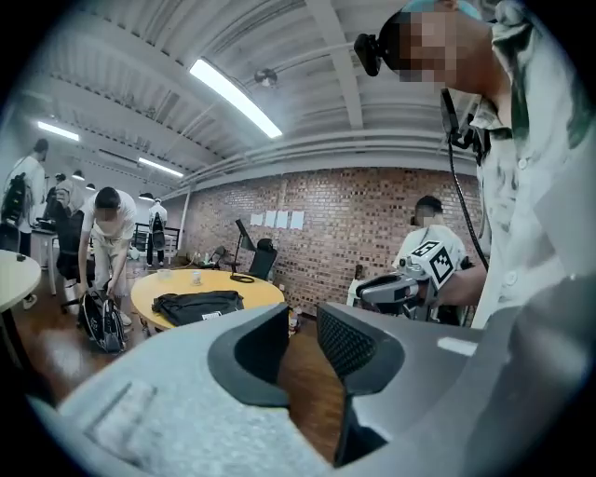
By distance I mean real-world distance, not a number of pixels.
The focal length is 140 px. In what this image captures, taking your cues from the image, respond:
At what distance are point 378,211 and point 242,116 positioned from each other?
8.218ft

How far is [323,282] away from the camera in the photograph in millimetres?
2033

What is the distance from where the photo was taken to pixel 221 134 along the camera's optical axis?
7.848 ft

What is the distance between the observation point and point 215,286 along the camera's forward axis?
807 mm

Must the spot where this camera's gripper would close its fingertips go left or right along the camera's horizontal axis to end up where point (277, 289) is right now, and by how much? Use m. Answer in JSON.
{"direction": "left", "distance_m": 0.207}

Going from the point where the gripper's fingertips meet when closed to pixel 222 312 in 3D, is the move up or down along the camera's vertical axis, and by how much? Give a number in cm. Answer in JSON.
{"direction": "down", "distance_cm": 28.9}

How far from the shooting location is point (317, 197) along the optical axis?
2.26m

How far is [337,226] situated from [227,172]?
131.59 inches

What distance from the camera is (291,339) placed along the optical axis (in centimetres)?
153.1

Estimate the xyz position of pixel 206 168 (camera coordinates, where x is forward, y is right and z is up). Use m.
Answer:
(3.140, -2.559, 1.788)

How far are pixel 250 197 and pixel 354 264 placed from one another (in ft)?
8.01

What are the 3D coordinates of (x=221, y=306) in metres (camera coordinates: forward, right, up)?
(0.561, -0.376, -0.337)

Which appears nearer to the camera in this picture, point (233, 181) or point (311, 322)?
point (311, 322)

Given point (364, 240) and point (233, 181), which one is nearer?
point (364, 240)

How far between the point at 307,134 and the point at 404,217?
7.056ft

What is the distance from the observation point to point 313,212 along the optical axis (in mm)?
2251

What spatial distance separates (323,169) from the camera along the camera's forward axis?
2306mm

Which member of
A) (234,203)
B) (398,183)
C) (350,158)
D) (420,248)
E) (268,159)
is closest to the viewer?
(420,248)

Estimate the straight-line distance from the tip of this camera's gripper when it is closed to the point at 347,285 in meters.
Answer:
1.99

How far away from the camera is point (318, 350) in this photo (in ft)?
4.41

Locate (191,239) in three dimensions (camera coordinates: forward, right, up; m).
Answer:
(3.979, -3.672, -0.172)

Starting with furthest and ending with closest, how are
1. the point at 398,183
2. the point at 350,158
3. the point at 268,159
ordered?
the point at 268,159 > the point at 350,158 > the point at 398,183

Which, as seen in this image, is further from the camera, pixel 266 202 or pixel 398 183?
pixel 266 202

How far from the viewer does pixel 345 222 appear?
2017mm

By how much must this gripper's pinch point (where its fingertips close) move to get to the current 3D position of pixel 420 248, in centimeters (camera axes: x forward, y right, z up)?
(14.8, 25.6, 2.3)

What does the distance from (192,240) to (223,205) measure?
6.287 ft

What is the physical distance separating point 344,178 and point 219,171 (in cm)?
318.4
